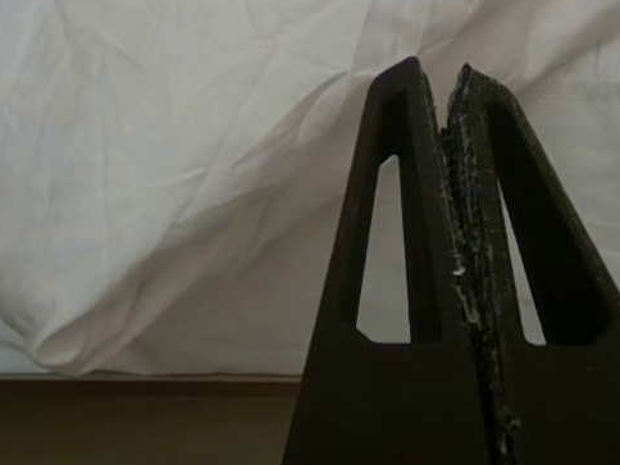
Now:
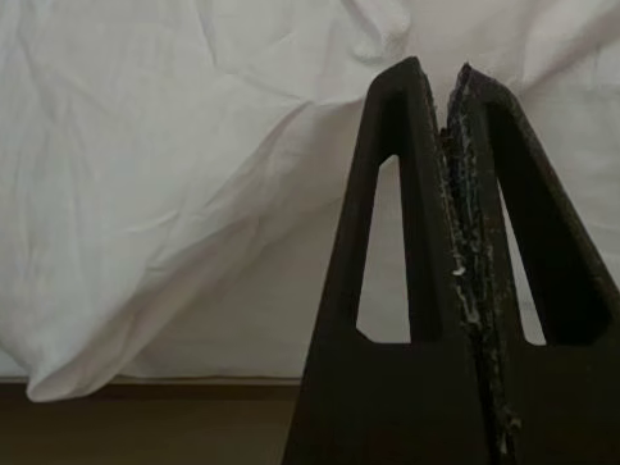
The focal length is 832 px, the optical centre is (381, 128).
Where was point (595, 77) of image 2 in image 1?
[596, 74]
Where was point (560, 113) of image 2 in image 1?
[561, 110]
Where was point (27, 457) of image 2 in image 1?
[30, 455]
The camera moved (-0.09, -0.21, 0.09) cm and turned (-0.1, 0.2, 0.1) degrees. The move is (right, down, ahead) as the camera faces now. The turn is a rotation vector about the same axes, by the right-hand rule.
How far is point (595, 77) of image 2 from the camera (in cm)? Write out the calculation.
Match in image 1: (596, 74)
Lens distortion: small
Corrected for the turn = (596, 74) rotated by (0.1, -0.2, -0.1) degrees = (593, 72)
Shift in y = 72 - 77 = -5 px, too small to triangulate
Estimated depth ≈ 41.9 cm
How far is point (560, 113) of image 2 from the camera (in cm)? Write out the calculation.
Match in image 1: (561, 110)
Lens distortion: small
Corrected for the turn = (561, 110) rotated by (0.1, -0.2, -0.1) degrees = (558, 108)
Shift in y = 108 - 113 = -5 px, too small to triangulate
Estimated depth ≈ 42.4 cm
